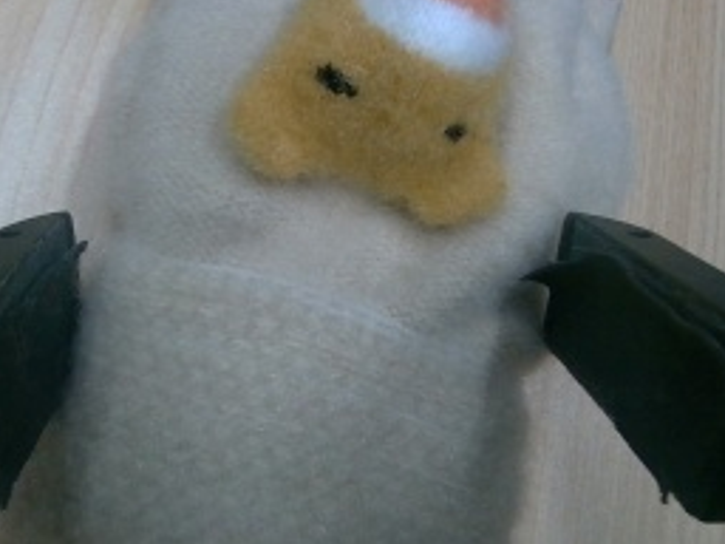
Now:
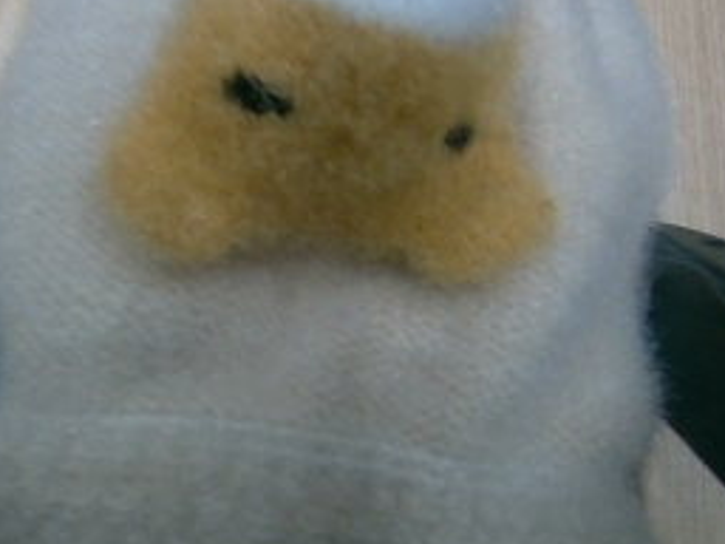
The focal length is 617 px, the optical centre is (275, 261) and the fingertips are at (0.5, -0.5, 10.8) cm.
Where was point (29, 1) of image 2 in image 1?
out of view
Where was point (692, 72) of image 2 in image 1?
[652, 93]
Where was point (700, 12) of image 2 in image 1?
[666, 50]
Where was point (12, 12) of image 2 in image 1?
out of view
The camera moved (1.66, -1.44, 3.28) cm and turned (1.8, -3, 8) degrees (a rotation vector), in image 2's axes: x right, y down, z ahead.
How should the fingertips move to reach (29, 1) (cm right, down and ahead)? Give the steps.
In image 1: out of view, so can't triangulate
Depth ≈ 11.7 cm
Right of the camera = (x - centre x) * depth / focal length = (29 - 275) * 11.7 / 617 = -4.7 cm
Down from the camera = (y - centre y) * depth / focal length = (1 - 261) * 11.7 / 617 = -4.9 cm
Offset = (right, down, depth) - fingertips = (-4.7, -4.9, 11.7) - (0.5, -0.5, 10.8) = (-5.2, -4.4, 0.9) cm
Between the fingers? no
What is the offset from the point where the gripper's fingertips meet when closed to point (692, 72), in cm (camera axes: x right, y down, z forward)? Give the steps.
In image 1: (652, 93)
Lens distortion: small
With the camera's turn undone = (652, 93) rotated by (-1.8, 3, -8) degrees = (667, 54)
Shift in x = 667 - 692 = -25 px
Pixels from centre = 667 - 275 = 392 px
Depth = (focal length * move right - pixels from centre * move ahead) / shift = (617 * 1.66 - 392 * 3.28) / (-25) = (1024.22 - 1285.76) / (-25) = -261.54 / (-25) = 10.5 cm
Right of the camera = (x - centre x) * depth / focal length = (692 - 275) * 10.5 / 617 = 7.1 cm
Down from the camera = (y - centre y) * depth / focal length = (72 - 261) * 10.5 / 617 = -3.2 cm
Offset = (right, down, depth) - fingertips = (7.1, -3.2, 10.5) - (0.5, -0.5, 10.8) = (6.6, -2.7, -0.3) cm
Between the fingers? no
